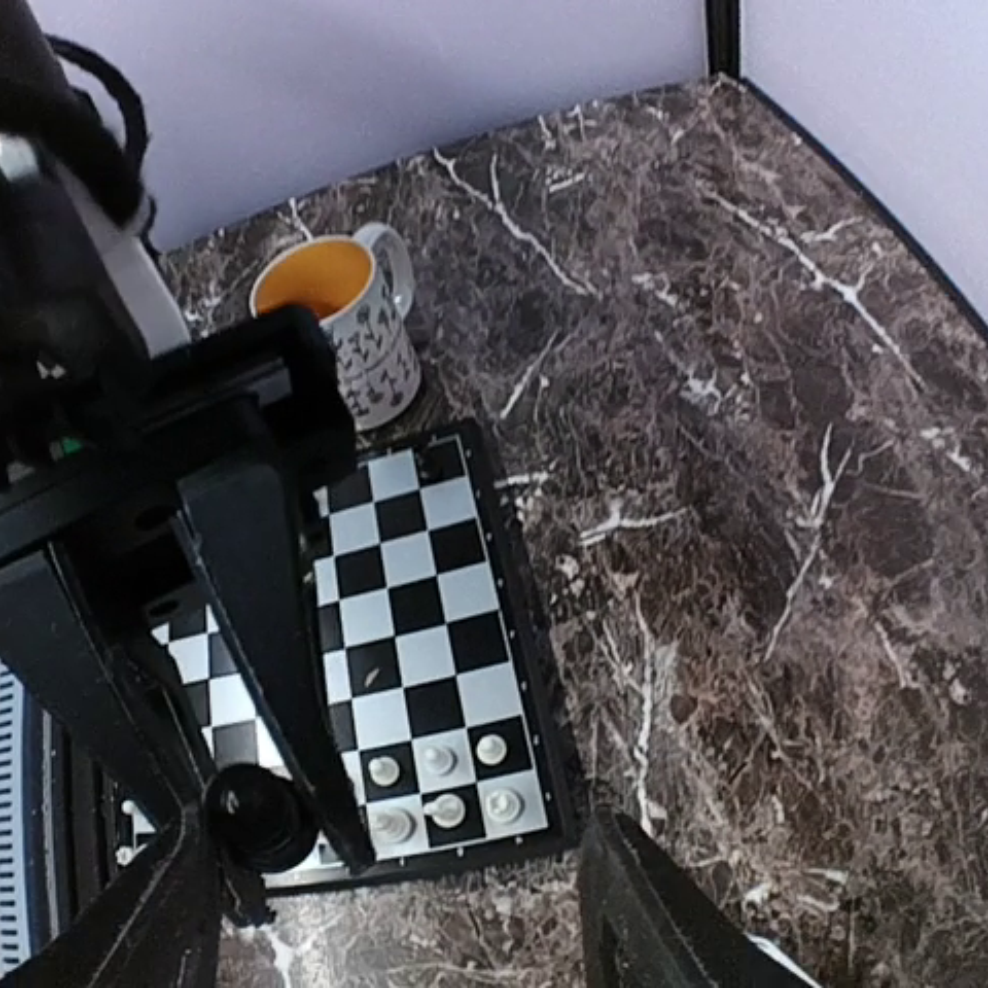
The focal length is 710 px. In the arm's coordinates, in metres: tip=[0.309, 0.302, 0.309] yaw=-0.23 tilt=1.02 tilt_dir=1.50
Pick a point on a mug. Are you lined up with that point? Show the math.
Mug: at (357, 318)
Going straight down, the gripper lands at: (539, 871)
Gap right in the image ≈ -0.074 m
Gap up in the image ≈ 0.309 m
Image right, in the arm's axes = (cos(yaw), sin(yaw)) = (cos(-0.23), sin(-0.23)) = (0.974, -0.228)
Image up, in the arm's axes = (-sin(yaw), cos(yaw)) = (0.228, 0.974)
Move = gap right × image right + gap up × image up = -0.074 × (0.974, -0.228) + 0.309 × (0.228, 0.974) = (-0.002, 0.318) m
New position = tip + move = (0.309, 0.302) + (-0.002, 0.318) = (0.307, 0.620) m
Length of the move = √((-0.002)² + 0.318²) = 0.318 m
Lined up (within 0.02 m)? 0.318 ≥ 0.02, so no
